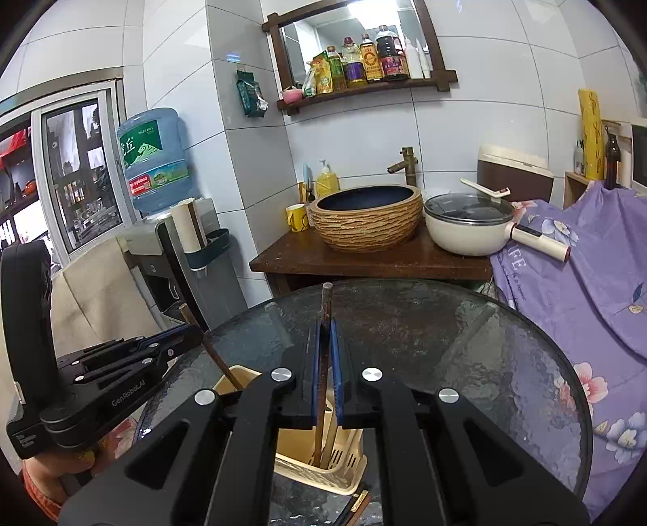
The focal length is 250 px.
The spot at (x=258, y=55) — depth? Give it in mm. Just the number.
809
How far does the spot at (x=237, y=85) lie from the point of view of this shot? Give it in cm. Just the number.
74.2
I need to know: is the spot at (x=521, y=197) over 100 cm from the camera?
No.
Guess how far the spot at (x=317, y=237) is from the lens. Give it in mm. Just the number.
973
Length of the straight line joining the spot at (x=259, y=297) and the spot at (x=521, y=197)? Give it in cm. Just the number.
109.3
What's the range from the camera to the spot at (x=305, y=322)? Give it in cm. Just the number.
53.0
